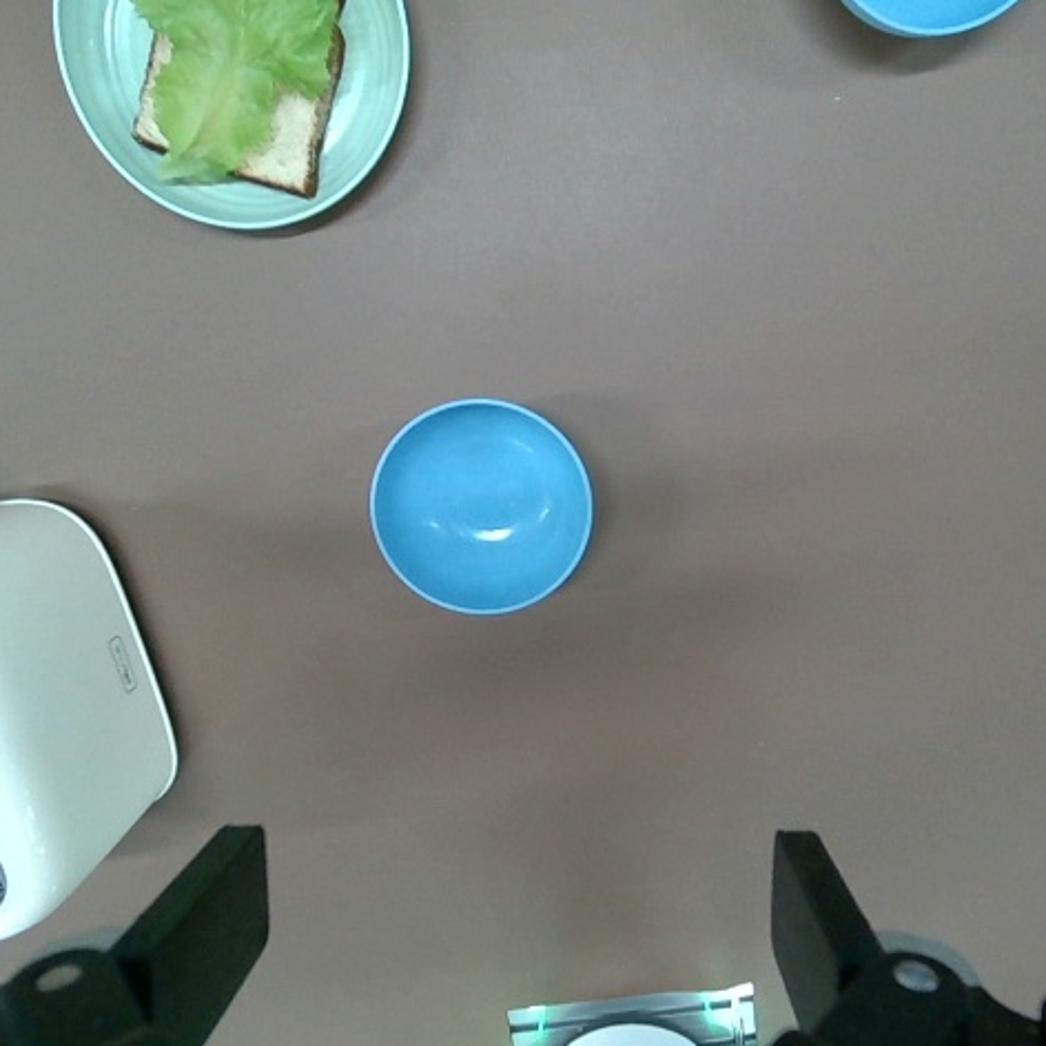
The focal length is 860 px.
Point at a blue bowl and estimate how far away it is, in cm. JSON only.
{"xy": [479, 493], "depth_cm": 56.1}
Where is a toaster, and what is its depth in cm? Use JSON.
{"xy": [18, 730], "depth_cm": 45.7}
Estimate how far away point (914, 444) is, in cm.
56.5
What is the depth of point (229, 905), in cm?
13.4
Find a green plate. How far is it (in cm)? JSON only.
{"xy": [100, 36], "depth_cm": 49.2}
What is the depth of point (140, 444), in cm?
56.3
